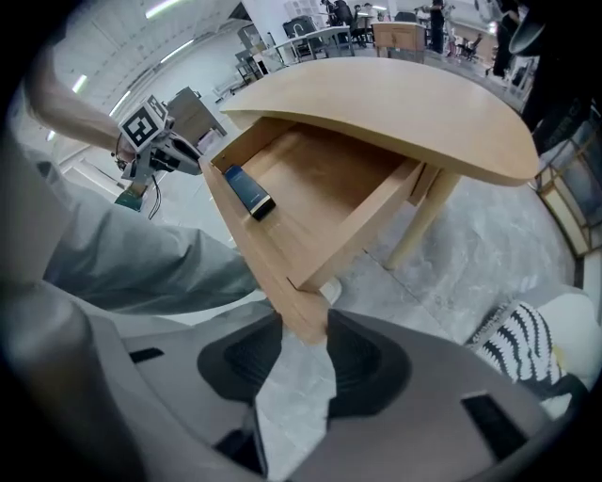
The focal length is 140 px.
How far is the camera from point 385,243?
49.0 cm

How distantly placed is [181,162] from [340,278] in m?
0.543

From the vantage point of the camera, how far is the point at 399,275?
0.436 metres

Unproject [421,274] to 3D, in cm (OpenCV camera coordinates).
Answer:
(41.3, 11.5, 40.9)

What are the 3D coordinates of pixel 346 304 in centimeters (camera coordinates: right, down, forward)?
(14.8, 21.9, 46.1)

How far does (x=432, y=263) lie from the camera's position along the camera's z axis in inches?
16.04

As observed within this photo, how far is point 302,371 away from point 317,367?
67 mm

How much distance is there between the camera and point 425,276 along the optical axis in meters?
0.403

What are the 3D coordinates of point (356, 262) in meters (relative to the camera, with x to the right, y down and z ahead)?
(0.191, 0.074, 0.493)

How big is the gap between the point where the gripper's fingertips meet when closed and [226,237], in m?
0.772

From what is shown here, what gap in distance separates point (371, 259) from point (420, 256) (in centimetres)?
18.9

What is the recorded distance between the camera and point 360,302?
17.63 inches

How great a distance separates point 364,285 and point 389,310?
4.78 inches

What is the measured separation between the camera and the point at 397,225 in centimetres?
49.5

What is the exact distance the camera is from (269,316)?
0.082 m

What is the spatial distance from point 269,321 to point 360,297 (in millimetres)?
454

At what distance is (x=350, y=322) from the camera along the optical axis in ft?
0.266

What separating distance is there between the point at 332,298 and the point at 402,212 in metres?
0.435

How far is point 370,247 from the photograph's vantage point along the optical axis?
1.639ft
